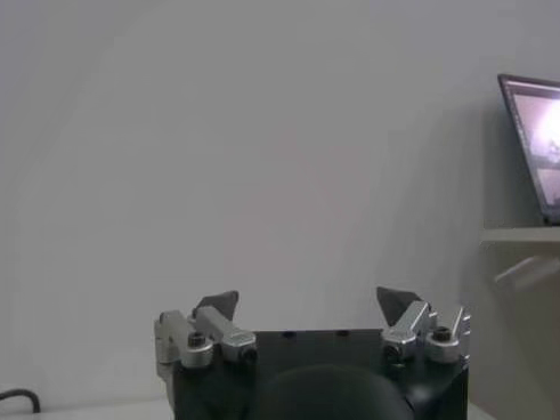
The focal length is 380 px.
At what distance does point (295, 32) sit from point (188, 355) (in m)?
0.553

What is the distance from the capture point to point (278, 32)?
1.887 ft

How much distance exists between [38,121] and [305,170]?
35.9 centimetres

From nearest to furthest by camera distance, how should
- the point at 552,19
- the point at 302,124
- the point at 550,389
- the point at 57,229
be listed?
the point at 57,229
the point at 302,124
the point at 550,389
the point at 552,19

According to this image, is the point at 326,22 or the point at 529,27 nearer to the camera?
the point at 326,22

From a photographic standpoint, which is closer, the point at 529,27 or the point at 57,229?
the point at 57,229

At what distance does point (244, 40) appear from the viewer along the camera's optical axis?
1.844ft

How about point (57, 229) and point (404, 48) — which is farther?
point (404, 48)

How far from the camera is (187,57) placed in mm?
541

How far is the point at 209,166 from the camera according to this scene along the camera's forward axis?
1.770 ft

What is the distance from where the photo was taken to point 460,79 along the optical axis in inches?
25.56

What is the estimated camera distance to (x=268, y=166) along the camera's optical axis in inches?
22.03

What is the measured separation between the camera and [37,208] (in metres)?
0.487

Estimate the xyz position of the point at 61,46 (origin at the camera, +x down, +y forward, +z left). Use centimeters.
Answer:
(-21.3, 50.4, 28.5)

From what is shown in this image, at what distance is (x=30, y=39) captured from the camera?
49.6 cm

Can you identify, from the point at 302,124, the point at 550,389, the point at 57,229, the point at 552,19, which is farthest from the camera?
the point at 552,19

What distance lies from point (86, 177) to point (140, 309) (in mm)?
188

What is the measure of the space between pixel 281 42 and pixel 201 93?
0.147 metres

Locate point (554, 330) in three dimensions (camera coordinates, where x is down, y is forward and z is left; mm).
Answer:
(223, 659, -509)

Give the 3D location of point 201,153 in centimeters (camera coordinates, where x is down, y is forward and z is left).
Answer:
(-7.9, 53.8, 11.0)

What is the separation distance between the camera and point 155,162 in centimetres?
52.3

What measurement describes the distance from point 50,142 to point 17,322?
0.229 metres
